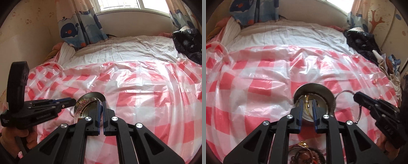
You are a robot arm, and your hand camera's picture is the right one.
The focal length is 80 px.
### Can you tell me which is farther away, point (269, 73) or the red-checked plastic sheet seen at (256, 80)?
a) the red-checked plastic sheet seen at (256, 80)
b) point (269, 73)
b

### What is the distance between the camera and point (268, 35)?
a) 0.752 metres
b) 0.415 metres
b

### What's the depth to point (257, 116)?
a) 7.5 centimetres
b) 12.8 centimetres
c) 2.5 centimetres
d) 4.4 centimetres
b

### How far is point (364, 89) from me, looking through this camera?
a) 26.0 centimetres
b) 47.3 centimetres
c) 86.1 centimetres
a

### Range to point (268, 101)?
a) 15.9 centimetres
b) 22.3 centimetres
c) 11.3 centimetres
a

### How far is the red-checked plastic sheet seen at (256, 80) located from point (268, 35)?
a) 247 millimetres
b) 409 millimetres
b

